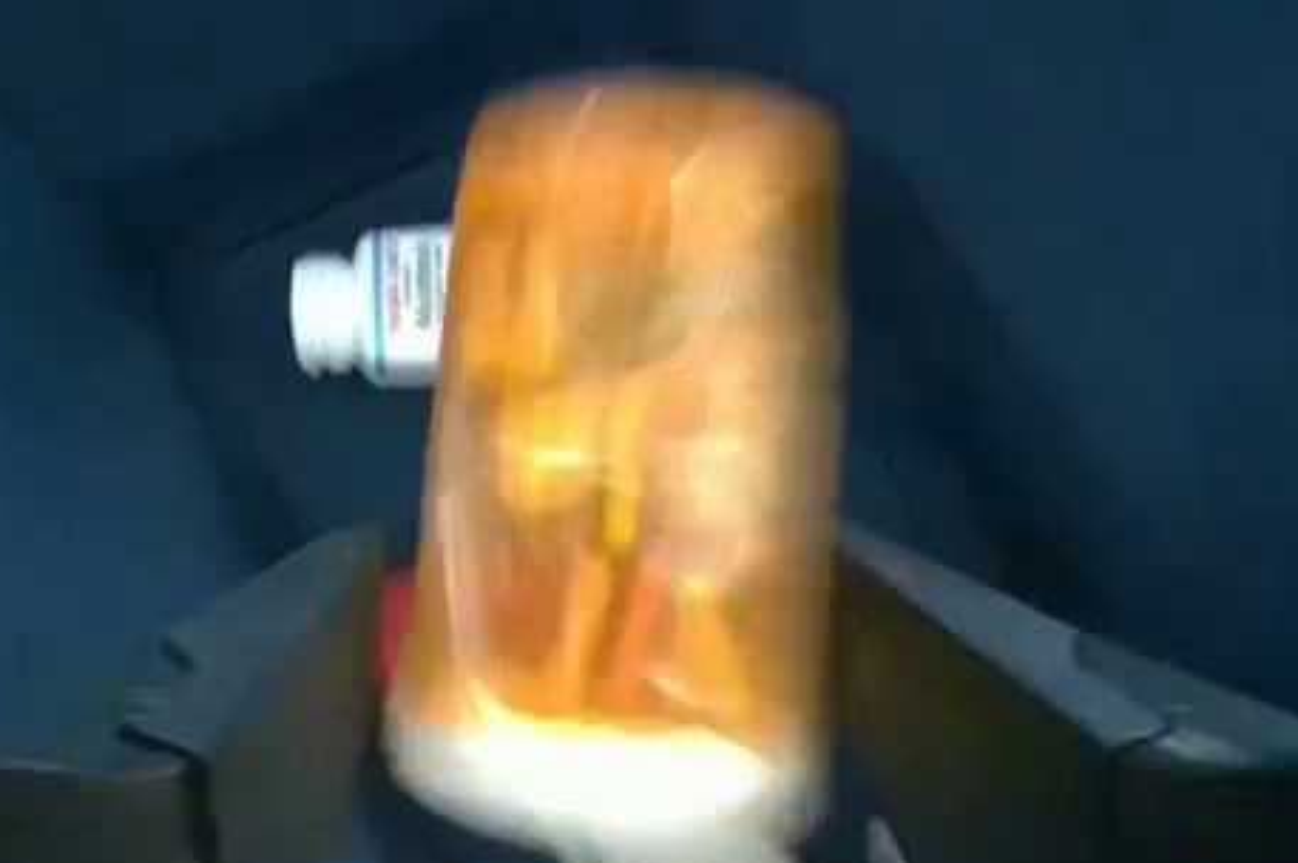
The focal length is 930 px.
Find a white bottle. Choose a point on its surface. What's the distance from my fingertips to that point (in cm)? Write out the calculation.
Where the fingertips would meet: at (618, 574), depth ≈ 10.9 cm
White bottle: at (367, 302), depth ≈ 31.6 cm
Ahead = object depth - fingertip depth = 31.6 - 10.9 = 20.7 cm
Right of the fingertips ≈ -6.5 cm
Down from the fingertips ≈ -5.8 cm
Straight-line distance = √(ahead² + right² + down²) = √(20.7² + (-6.5)² + (-5.8)²) = 22.5 cm
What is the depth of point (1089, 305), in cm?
24.6
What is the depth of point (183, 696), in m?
0.065
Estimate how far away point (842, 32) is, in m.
0.277
